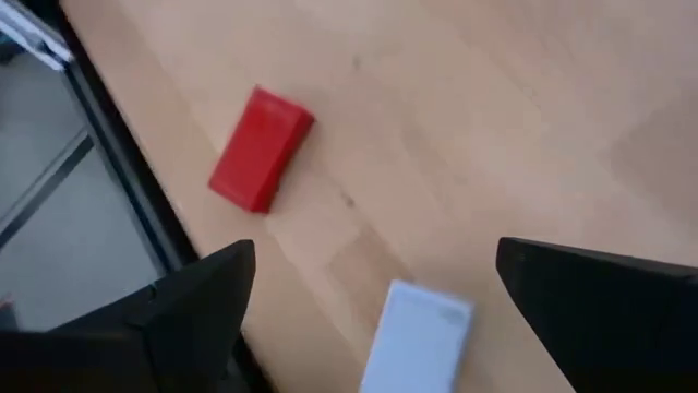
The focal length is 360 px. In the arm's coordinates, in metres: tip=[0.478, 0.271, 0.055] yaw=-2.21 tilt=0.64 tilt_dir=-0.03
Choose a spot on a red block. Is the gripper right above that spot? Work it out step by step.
Red block: pixel (275, 123)
Where the gripper would land: (423, 254)
Offset right in the picture ≈ -0.072 m
Offset up in the picture ≈ 0.068 m
Picture right, in the arm's axes = (cos(yaw), sin(yaw)) = (cos(-2.21), sin(-2.21)) = (-0.597, -0.803)
Picture up, in the arm's axes = (-sin(yaw), cos(yaw)) = (0.803, -0.597)
Move = offset right × picture right + offset up × picture up = -0.072 × (-0.597, -0.803) + 0.068 × (0.803, -0.597) = (0.098, 0.017) m
New position = tip + move = (0.478, 0.271) + (0.098, 0.017) = (0.576, 0.288) m
Distance to move = √(0.098² + 0.017²) = 0.099 m
Lined up (within 0.02 m)? 0.099 ≥ 0.02, so no
